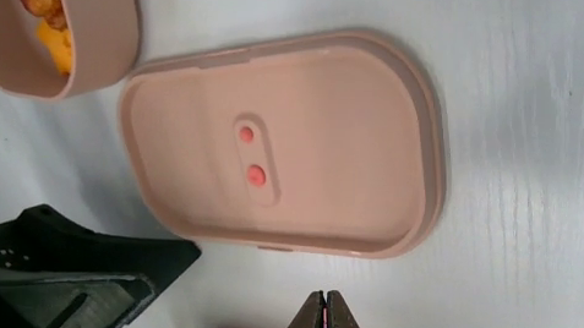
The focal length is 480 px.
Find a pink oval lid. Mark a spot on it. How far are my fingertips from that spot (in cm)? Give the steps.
Where the fingertips would meet: pixel (323, 295), depth ≈ 14.9 cm
Pink oval lid: pixel (295, 143), depth ≈ 22.7 cm
Ahead = object depth - fingertip depth = 22.7 - 14.9 = 7.8 cm
Right of the fingertips ≈ -1.5 cm
Down from the fingertips ≈ -6.1 cm
Straight-line distance = √(ahead² + right² + down²) = √(7.8² + (-1.5)² + (-6.1)²) = 10.0 cm
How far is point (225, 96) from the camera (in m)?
0.236
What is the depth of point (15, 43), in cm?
26.3
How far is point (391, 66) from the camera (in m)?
0.187
